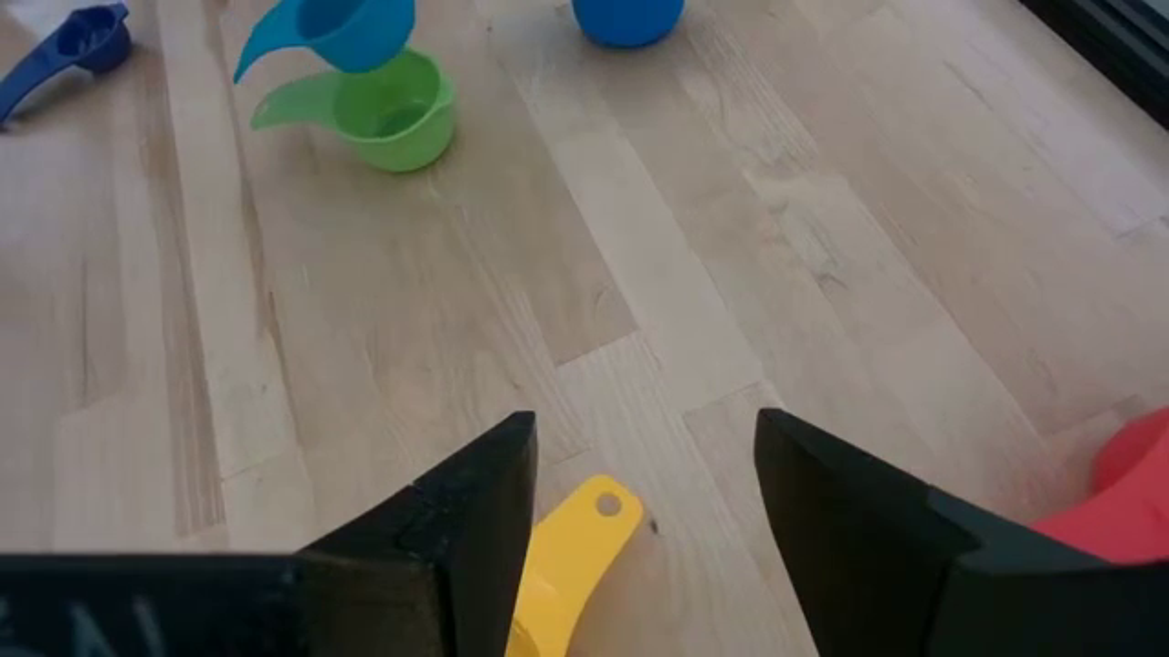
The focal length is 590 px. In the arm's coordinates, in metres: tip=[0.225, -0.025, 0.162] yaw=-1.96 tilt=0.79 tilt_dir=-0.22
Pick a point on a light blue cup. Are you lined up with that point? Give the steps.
Light blue cup: at (355, 30)
Going straight down, the gripper lands at: (675, 527)
Gap right in the image ≈ -0.142 m
Gap up in the image ≈ 0.228 m
Image right, in the arm's axes = (cos(yaw), sin(yaw)) = (cos(-1.96), sin(-1.96)) = (-0.379, -0.925)
Image up, in the arm's axes = (-sin(yaw), cos(yaw)) = (0.925, -0.379)
Move = gap right × image right + gap up × image up = -0.142 × (-0.379, -0.925) + 0.228 × (0.925, -0.379) = (0.265, 0.045) m
Target = tip + move = (0.225, -0.025) + (0.265, 0.045) = (0.490, 0.020) m
Length of the move = √(0.265² + 0.045²) = 0.269 m
Lined up (within 0.02 m)? 0.269 ≥ 0.02, so no
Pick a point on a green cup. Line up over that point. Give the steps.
Green cup: at (388, 106)
Going straight down, the gripper lands at: (675, 527)
Gap right in the image ≈ -0.165 m
Gap up in the image ≈ 0.252 m
Image right, in the arm's axes = (cos(yaw), sin(yaw)) = (cos(-1.96), sin(-1.96)) = (-0.379, -0.925)
Image up, in the arm's axes = (-sin(yaw), cos(yaw)) = (0.925, -0.379)
Move = gap right × image right + gap up × image up = -0.165 × (-0.379, -0.925) + 0.252 × (0.925, -0.379) = (0.296, 0.057) m
Target = tip + move = (0.225, -0.025) + (0.296, 0.057) = (0.521, 0.032) m
Length of the move = √(0.296² + 0.057²) = 0.301 m
Lined up before moving (within 0.02 m)? 0.301 ≥ 0.02, so no
